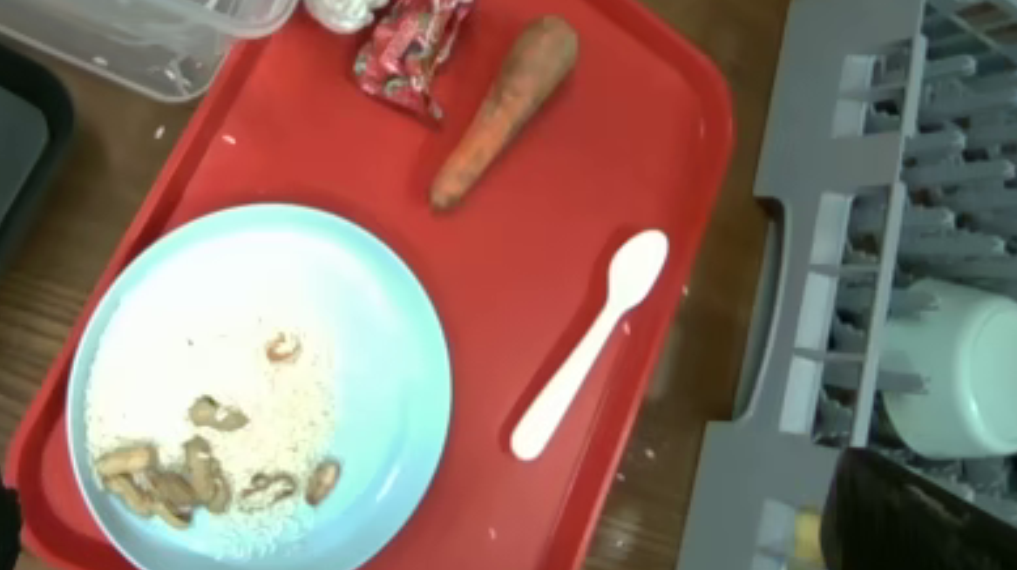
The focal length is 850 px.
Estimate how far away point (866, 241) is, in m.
0.502
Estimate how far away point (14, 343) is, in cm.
37.4
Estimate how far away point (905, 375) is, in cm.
51.1
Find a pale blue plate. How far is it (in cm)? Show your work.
Location: (362, 291)
Edge pixels: (69, 403), (450, 403)
Size in the image = 450 - 69 = 381 px
True size: about 18.3 cm
Distance = focal length * true size / size in the image = 850 * 18.3 / 381 = 40.8 cm
